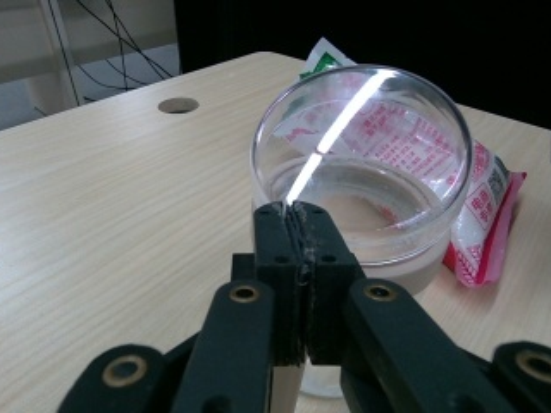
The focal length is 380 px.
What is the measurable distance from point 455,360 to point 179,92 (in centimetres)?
48.4

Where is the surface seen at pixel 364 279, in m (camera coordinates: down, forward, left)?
(0.015, 0.079, -0.018)

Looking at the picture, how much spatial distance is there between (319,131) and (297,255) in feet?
0.296

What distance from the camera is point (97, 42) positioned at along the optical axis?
144.9 cm

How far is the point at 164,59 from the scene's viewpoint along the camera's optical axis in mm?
1652

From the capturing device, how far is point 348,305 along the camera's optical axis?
0.074 m

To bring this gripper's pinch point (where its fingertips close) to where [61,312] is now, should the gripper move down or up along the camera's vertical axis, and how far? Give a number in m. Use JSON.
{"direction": "down", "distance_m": 0.054}

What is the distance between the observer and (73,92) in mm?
1477

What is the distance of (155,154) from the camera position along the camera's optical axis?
356mm

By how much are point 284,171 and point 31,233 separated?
20.8cm

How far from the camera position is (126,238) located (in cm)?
26.1

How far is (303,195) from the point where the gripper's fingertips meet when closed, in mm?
49

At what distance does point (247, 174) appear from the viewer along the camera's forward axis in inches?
13.24

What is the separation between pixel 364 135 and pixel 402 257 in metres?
0.062

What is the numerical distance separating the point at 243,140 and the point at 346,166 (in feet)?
0.777

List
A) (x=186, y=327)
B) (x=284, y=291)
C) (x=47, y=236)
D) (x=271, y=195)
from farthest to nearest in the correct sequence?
(x=47, y=236) → (x=186, y=327) → (x=271, y=195) → (x=284, y=291)

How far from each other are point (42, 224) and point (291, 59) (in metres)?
0.476

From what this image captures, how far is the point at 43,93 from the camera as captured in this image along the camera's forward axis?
1.549 metres

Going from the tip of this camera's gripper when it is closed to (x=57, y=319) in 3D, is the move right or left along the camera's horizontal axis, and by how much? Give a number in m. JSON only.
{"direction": "left", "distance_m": 0.128}

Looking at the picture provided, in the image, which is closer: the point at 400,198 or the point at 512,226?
the point at 400,198

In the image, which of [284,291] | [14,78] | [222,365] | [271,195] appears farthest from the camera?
[14,78]

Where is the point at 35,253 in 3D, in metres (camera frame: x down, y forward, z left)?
(0.032, 0.244, 0.162)

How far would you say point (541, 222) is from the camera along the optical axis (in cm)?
30.5

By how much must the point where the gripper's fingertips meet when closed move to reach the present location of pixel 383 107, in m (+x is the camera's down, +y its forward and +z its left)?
(-0.049, 0.043, -0.040)

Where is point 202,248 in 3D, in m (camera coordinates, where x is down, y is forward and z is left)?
(0.029, 0.259, 0.051)

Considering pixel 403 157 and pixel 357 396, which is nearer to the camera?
pixel 357 396
